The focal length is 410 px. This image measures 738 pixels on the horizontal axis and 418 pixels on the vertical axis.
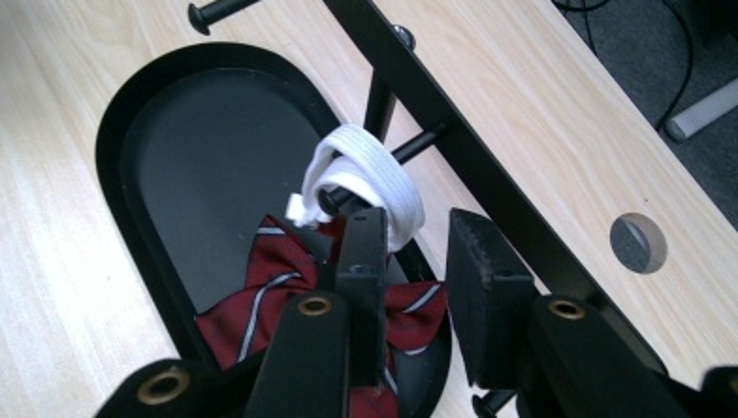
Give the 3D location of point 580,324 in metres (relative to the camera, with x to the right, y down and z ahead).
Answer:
(0.033, 0.018, 0.063)

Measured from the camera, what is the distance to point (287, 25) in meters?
0.341

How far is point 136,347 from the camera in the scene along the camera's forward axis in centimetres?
26.1

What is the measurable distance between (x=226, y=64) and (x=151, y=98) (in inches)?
2.39

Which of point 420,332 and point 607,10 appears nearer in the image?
point 420,332

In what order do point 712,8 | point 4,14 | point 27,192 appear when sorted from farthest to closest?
1. point 712,8
2. point 4,14
3. point 27,192

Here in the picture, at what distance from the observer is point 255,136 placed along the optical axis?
307 millimetres

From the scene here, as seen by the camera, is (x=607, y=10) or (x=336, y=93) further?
(x=607, y=10)

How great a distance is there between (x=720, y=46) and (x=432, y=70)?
1.482 meters

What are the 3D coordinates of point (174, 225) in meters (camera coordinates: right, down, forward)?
(-0.134, 0.011, 0.283)

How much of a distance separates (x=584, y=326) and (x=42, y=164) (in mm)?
348

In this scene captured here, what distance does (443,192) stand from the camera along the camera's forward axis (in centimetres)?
31.4

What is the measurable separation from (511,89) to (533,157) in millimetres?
63

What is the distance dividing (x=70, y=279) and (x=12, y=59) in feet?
0.578

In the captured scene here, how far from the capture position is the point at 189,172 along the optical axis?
0.295 m

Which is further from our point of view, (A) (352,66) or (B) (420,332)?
(A) (352,66)

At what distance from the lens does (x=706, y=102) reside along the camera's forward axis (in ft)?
3.818

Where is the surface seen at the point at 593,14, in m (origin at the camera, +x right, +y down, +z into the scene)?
(0.708, -0.613, 1.267)

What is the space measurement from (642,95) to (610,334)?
1.430 meters

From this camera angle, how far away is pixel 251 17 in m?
0.339

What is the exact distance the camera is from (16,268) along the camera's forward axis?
26.6cm

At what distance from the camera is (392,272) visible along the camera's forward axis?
28.8cm

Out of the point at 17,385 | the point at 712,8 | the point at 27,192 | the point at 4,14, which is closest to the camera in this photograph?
the point at 17,385
